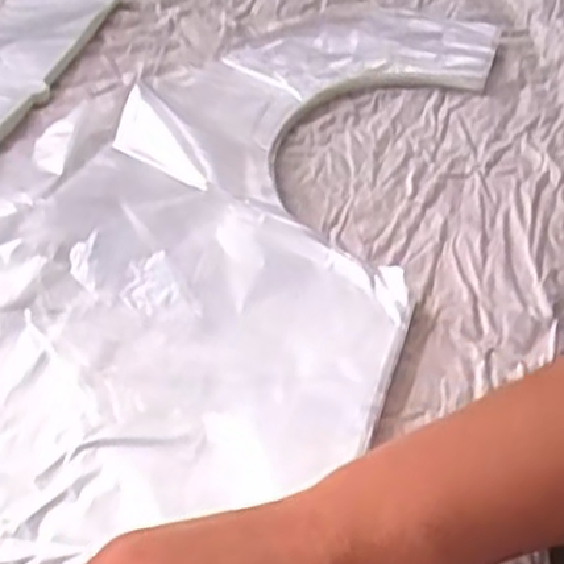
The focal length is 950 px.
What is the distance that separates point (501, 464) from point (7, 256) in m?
0.256

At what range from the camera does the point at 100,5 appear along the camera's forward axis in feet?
2.024

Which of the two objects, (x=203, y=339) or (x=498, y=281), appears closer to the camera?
(x=203, y=339)

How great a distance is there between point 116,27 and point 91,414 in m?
0.317

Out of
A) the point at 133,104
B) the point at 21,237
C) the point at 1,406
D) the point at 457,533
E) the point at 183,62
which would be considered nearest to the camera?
the point at 457,533

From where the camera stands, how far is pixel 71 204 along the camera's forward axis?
0.466 meters

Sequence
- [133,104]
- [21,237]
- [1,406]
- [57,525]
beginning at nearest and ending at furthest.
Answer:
[57,525] → [1,406] → [21,237] → [133,104]

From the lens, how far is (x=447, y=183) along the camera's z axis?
1.715 feet

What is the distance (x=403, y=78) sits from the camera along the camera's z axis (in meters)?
0.584

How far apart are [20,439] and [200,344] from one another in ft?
0.292

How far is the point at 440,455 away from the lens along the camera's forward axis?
31.3cm

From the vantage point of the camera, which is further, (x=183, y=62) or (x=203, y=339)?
(x=183, y=62)

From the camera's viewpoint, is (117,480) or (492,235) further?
(492,235)

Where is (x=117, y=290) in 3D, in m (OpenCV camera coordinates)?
(-0.076, 0.004, 0.440)

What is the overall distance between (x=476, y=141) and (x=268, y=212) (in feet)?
0.495

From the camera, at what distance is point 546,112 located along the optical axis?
0.579 meters

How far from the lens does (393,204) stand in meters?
0.512

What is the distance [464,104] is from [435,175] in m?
0.074

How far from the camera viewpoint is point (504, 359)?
43.9 centimetres

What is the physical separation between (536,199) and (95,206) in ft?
0.777

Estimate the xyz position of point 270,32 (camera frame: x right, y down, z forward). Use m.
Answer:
(-0.007, -0.157, 0.612)

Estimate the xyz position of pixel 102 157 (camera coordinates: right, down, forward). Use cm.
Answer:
(-9.4, -6.5, 50.0)

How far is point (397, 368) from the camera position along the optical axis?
1.393 feet
